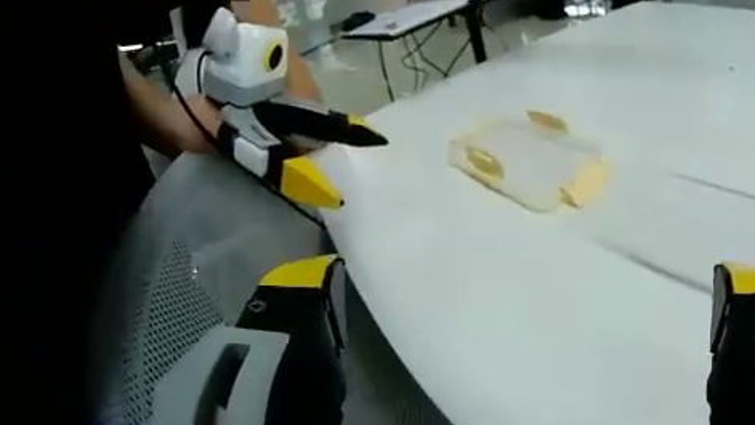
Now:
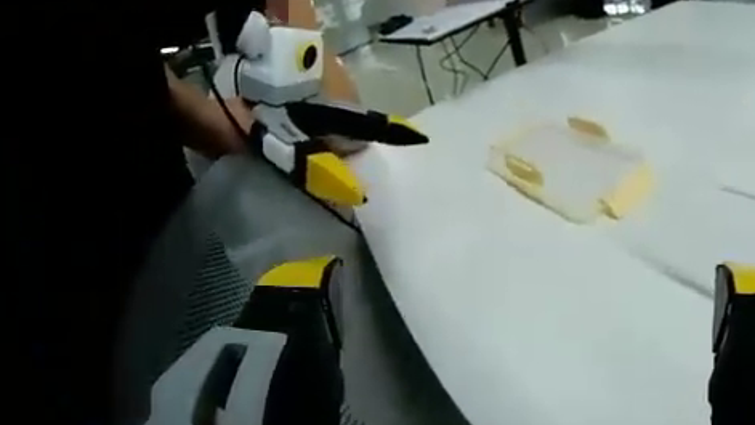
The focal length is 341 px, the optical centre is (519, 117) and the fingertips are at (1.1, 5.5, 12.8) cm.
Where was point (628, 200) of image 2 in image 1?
[588, 189]
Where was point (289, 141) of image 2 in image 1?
[262, 145]
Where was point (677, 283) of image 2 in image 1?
[642, 268]
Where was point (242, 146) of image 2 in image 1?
[207, 146]
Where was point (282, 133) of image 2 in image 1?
[254, 137]
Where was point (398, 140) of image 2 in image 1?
[359, 141]
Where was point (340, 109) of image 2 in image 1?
[303, 109]
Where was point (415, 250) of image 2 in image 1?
[378, 244]
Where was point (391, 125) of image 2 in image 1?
[352, 126]
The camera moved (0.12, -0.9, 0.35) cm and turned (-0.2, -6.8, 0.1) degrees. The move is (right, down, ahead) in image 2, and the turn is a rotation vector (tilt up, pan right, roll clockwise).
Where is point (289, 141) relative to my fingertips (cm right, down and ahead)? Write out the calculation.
In image 1: (262, 145)
Lens distortion: too large to triangulate
Depth by eye ≈ 20.7 cm
Right of the camera ≈ -16.8 cm
Down from the camera ≈ 1.8 cm
Offset = (right, down, depth) - fingertips = (-16.8, 1.8, 20.7) - (1.1, 5.5, 12.8) = (-17.9, -3.7, 7.9) cm
Between the fingers? no
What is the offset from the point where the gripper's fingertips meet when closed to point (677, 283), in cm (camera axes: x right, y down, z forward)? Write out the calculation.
In image 1: (642, 268)
Lens distortion: too large to triangulate
Depth by eye ≈ 20.0 cm
Right of the camera ≈ 11.0 cm
Down from the camera ≈ 11.6 cm
Offset = (right, down, depth) - fingertips = (11.0, 11.6, 20.0) - (1.1, 5.5, 12.8) = (9.9, 6.1, 7.2) cm
Between the fingers? no
